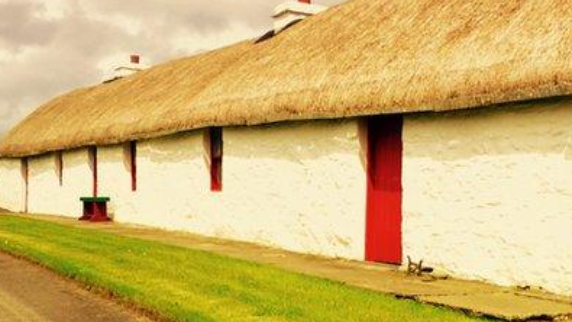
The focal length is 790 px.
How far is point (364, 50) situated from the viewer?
13.5m

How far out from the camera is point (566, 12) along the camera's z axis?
9.60 m

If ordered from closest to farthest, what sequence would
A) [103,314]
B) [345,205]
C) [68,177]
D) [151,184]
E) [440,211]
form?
[103,314]
[440,211]
[345,205]
[151,184]
[68,177]

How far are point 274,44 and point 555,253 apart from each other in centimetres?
1125

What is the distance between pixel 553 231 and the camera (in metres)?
9.18

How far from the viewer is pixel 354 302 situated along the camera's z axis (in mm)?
8410

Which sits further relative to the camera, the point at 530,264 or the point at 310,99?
the point at 310,99

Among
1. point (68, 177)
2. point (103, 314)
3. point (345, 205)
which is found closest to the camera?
point (103, 314)

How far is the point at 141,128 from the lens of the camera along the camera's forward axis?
21020 mm

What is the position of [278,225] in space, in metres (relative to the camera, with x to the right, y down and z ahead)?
(-0.13, 1.21, 14.96)

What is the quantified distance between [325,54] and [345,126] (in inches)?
89.2

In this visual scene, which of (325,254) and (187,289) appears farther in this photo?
(325,254)

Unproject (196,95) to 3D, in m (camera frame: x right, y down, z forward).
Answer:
(-2.17, -1.61, 19.38)

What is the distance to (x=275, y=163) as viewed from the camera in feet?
49.4

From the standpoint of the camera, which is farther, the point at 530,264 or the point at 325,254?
the point at 325,254

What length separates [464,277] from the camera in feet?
35.0

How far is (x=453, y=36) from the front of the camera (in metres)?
11.4

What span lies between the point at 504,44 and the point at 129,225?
14.2m

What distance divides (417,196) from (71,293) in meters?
5.00

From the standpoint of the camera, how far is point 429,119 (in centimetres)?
1133

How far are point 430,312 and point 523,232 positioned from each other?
7.66ft

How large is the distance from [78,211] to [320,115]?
16.0 m

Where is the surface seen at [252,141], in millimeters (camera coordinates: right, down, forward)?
(-661, -393, 15891)
